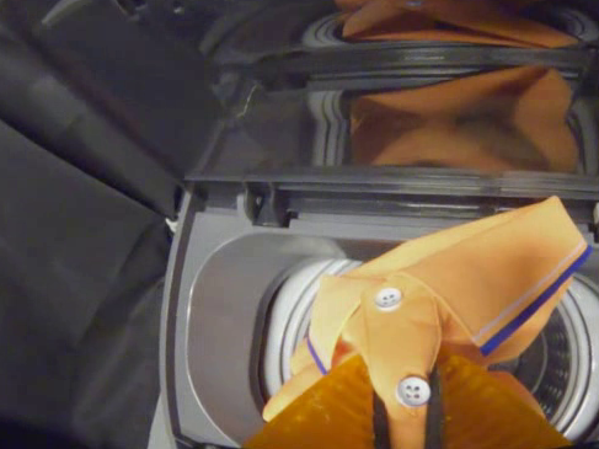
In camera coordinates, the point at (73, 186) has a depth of 79.5 centimeters.
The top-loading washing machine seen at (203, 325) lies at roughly 26.5 centimeters from the camera.
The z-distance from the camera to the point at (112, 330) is 107.6 centimeters.
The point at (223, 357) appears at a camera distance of 26.8 centimeters.
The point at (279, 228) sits 24.7 centimeters from the camera.
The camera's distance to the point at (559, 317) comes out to 22.3 centimeters.
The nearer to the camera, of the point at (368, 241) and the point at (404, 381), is the point at (404, 381).
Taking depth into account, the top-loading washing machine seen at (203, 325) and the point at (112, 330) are 101.0 centimeters apart.
